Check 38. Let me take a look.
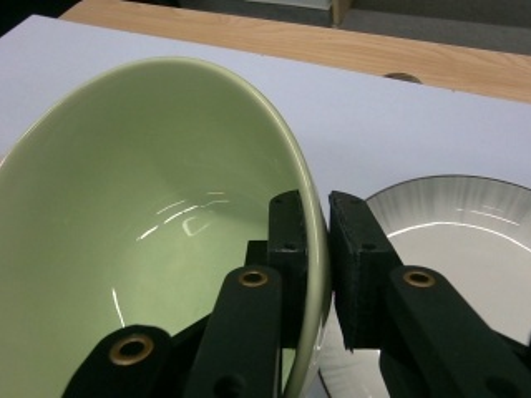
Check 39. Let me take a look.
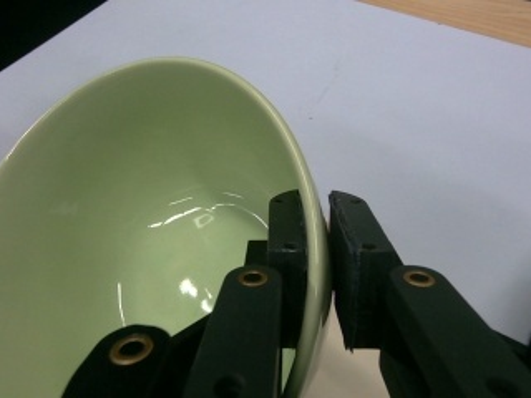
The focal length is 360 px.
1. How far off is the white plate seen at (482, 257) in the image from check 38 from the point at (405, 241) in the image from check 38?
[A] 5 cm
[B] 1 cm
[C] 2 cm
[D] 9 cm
A
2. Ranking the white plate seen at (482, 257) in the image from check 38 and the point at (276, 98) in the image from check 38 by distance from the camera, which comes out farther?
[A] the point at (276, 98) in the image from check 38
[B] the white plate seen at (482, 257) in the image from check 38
A
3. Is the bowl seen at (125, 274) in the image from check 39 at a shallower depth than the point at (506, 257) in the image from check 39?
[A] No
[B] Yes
B
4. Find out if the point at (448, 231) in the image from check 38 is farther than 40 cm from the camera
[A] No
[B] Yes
A
